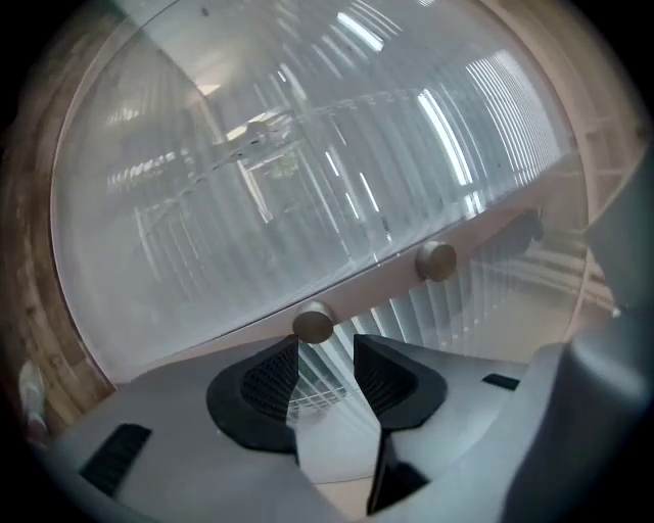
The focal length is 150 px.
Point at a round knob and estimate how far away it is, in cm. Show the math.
Location: (313, 323)
Opposite edges: (297, 314), (332, 331)
Size in the image = sqrt((332 - 297)^2 + (331 - 314)^2) = 39 px
Actual size: about 2.6 cm
Depth = focal length * actual size / size in the image = 150 * 2.6 / 39 = 10.0 cm
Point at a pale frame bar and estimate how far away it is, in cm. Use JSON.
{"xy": [378, 282], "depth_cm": 11.2}
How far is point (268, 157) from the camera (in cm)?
11.2
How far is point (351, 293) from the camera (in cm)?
11.3
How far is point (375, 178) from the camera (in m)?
0.12
